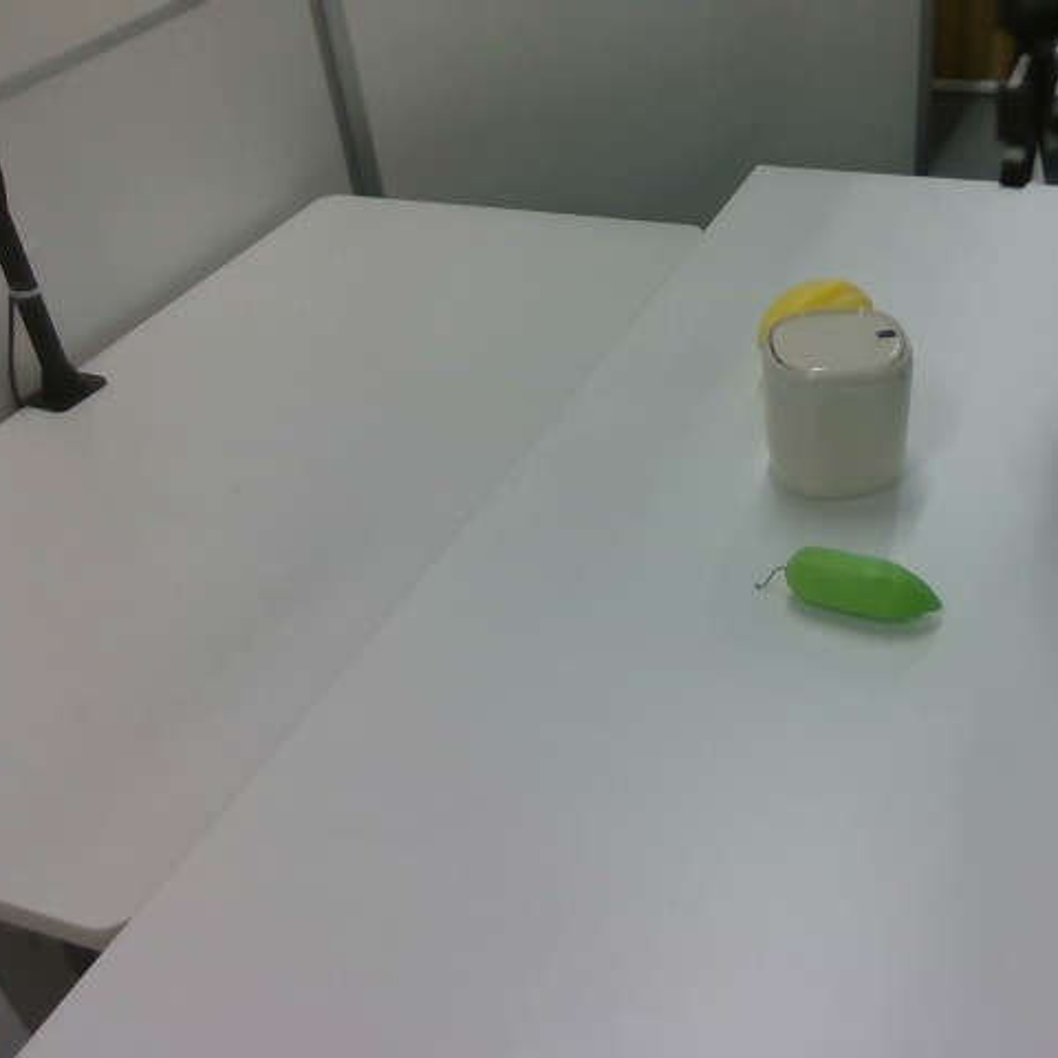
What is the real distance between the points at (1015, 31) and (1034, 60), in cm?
2.8
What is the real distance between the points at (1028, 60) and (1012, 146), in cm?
7.4
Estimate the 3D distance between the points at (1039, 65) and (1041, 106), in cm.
3.5
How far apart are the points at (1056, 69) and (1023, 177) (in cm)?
9.0
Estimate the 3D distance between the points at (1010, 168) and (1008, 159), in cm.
0.8
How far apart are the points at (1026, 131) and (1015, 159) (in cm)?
3.9
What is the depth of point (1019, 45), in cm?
108.3
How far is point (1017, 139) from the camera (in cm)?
111.7
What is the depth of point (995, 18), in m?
1.099
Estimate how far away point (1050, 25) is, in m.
1.071
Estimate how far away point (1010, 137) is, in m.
1.116
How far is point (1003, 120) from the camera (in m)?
1.102
